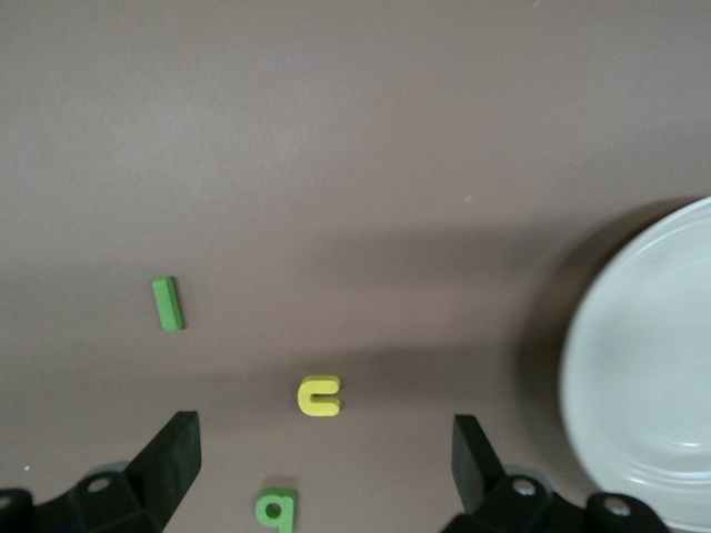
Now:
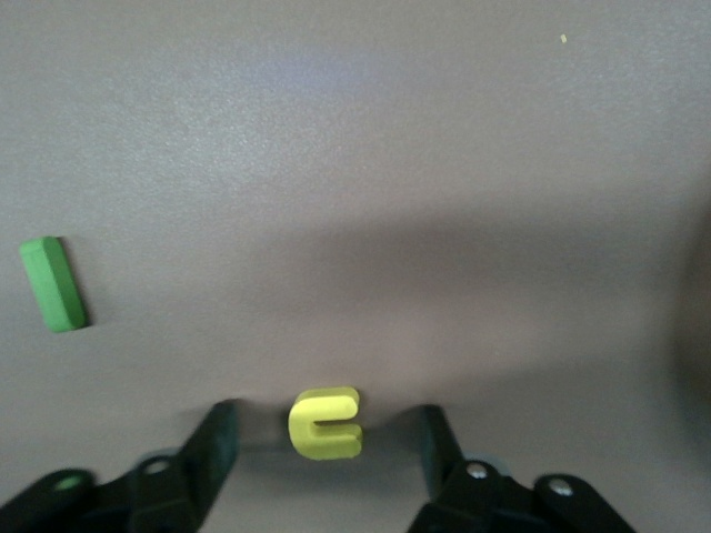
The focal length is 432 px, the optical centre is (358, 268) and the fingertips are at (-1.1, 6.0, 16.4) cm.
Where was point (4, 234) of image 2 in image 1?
[140, 271]
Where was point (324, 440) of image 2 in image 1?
[317, 405]
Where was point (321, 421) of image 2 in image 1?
[316, 394]
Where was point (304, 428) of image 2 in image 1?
[306, 397]
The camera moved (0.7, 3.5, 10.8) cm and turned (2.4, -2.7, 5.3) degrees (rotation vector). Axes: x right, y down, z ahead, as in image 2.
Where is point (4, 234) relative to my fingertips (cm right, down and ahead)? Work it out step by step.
Match in image 1: (140, 271)
Lens distortion: small
Corrected for the turn = (140, 271) rotated by (-2.4, 2.7, -5.3) degrees = (167, 308)
Shift in x = 167 - 4 = 163 px
Pixels from centre = 167 - 358 = -191 px
Depth = (focal length · move right - pixels from centre · move ahead) / shift = (432 · 0.7 - (-191) · 10.8) / 163 = (302.4 - (-2062.8)) / 163 = 2365.2 / 163 = 14.5 cm
Right of the camera = (x - centre x) · depth / focal length = (4 - 358) · 14.5 / 432 = -11.9 cm
Down from the camera = (y - centre y) · depth / focal length = (234 - 268) · 14.5 / 432 = -1.1 cm
Offset = (right, down, depth) - fingertips = (-11.9, -1.1, 14.5) - (-1.1, 6.0, 16.4) = (-10.8, -7.1, -1.9) cm
Between the fingers? no
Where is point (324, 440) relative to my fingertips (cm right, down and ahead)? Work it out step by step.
Match in image 1: (317, 405)
Lens distortion: small, but there's too little parallax to triangulate reliably
Depth by eye ≈ 14.4 cm
Right of the camera = (x - centre x) · depth / focal length = (324 - 358) · 14.4 / 432 = -1.1 cm
Down from the camera = (y - centre y) · depth / focal length = (440 - 268) · 14.4 / 432 = 5.7 cm
Offset = (right, down, depth) - fingertips = (-1.1, 5.7, 14.4) - (-1.1, 6.0, 16.4) = (0.0, -0.3, -2.0) cm
Between the fingers? yes
